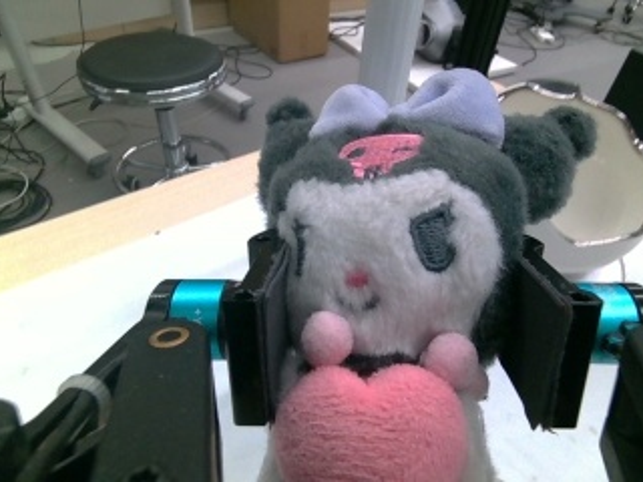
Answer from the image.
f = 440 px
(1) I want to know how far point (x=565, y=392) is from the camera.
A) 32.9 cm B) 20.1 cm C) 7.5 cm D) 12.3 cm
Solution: C
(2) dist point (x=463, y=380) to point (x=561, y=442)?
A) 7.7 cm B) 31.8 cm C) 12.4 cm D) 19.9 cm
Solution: D
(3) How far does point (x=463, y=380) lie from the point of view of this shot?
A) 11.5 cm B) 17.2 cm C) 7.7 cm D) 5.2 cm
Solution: C
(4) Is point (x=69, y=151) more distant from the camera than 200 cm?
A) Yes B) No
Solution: B
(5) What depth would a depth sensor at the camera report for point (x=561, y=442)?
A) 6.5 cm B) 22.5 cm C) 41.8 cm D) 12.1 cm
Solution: B
